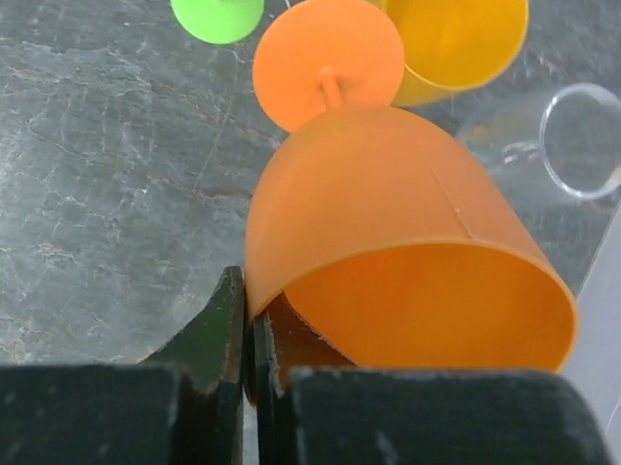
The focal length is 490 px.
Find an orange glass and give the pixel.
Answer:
[395, 231]

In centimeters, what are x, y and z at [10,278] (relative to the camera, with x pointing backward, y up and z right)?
(-33.3, -3.4, -21.9)

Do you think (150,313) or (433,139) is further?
(150,313)

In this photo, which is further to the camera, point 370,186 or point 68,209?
point 68,209

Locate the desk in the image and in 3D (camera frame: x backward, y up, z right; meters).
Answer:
(5, 173), at (-0.330, 0.043, -0.222)

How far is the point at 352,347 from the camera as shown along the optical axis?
157 mm

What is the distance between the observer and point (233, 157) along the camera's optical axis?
1.256 feet

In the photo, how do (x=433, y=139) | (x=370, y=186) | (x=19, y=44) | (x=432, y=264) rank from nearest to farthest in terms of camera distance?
(x=370, y=186)
(x=433, y=139)
(x=432, y=264)
(x=19, y=44)

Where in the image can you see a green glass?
[213, 1]

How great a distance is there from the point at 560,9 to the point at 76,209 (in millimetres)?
469

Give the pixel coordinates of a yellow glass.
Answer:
[457, 17]

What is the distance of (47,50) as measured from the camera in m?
0.34

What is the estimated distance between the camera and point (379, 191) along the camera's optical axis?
11.1 cm

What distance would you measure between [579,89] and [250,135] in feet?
0.73

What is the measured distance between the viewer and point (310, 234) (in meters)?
0.11

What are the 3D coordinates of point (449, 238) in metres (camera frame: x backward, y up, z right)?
(-0.099, -0.001, 0.027)

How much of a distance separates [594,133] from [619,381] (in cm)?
30.0

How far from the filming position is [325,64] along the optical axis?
0.765ft

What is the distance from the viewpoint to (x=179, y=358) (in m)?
0.08

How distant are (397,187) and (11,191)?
1.062 feet

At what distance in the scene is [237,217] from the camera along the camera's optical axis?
38.5cm
